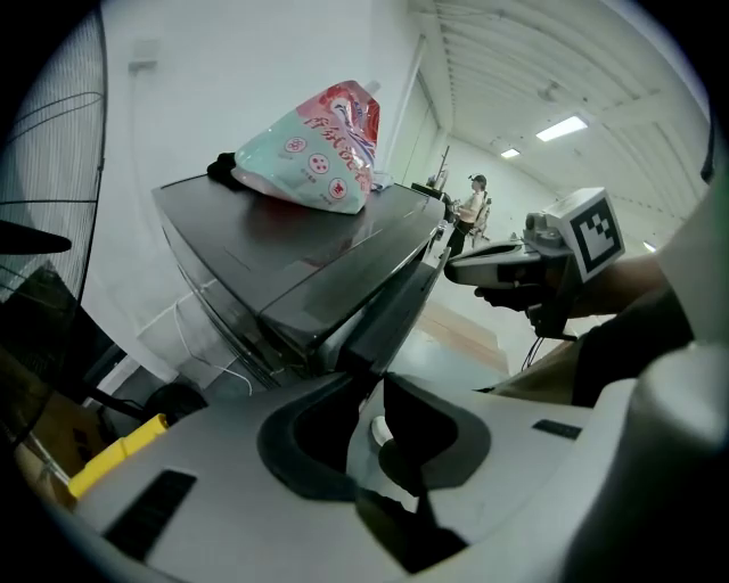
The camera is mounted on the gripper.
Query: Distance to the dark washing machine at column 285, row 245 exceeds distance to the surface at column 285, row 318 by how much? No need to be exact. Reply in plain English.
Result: by 36 mm
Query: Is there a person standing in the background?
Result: Yes, there is.
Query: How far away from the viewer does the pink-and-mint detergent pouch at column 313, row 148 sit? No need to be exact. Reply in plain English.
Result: Close to 145 mm.
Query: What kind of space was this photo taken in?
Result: It was taken in a large indoor room with white walls and ceiling lights.
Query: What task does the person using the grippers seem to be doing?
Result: They seem to be using handheld grippers to work at a dark, boxy appliance, perhaps to do laundry.
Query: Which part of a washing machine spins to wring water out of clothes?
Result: The drum
